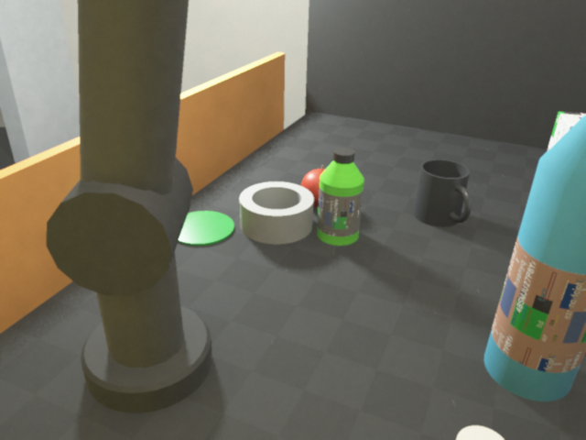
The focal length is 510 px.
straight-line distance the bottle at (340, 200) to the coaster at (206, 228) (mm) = 212
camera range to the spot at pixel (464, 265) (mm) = 721
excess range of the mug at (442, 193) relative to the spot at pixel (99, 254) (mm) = 374
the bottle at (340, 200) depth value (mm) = 722
